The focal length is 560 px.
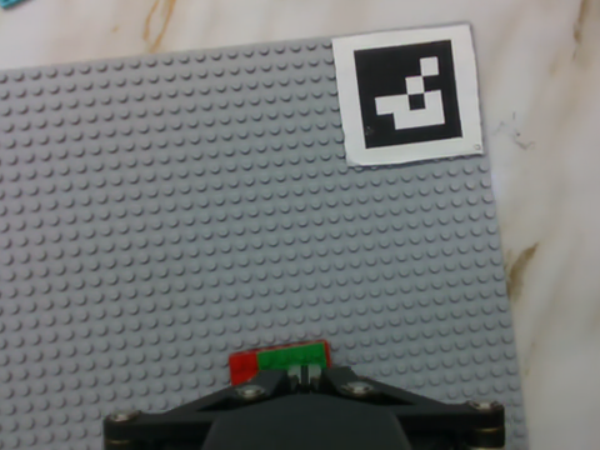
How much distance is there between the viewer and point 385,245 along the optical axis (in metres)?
0.285

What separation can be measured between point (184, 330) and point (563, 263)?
196 mm

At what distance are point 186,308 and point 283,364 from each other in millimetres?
56

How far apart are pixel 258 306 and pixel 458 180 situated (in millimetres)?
120

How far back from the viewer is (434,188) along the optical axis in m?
0.286

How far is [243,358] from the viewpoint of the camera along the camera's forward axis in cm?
26.9

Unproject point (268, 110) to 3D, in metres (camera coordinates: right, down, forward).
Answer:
(-0.016, -0.057, 0.283)

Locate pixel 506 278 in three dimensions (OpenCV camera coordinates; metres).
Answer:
(0.107, 0.027, 0.290)

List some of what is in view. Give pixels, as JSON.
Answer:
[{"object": "red-and-green brick", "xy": [280, 364]}]

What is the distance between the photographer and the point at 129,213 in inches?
11.05

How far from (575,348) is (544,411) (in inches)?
1.44

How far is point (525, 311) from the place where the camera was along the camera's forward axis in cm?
29.0

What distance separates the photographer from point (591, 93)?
29.2 cm

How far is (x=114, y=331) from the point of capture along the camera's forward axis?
0.915 feet

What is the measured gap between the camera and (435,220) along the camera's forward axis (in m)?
0.288
